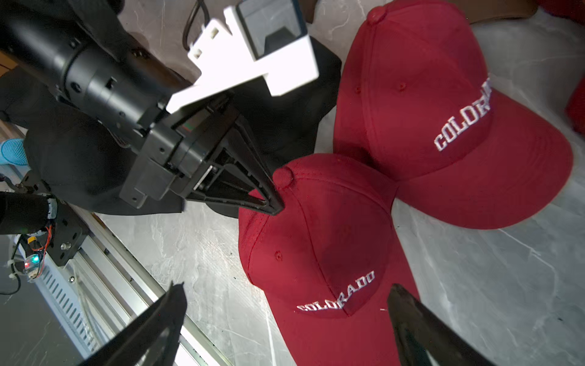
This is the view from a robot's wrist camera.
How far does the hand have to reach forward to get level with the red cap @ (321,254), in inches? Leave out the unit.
2.2
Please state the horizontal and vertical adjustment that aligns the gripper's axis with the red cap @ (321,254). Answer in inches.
1.1 to the right and 1.3 down
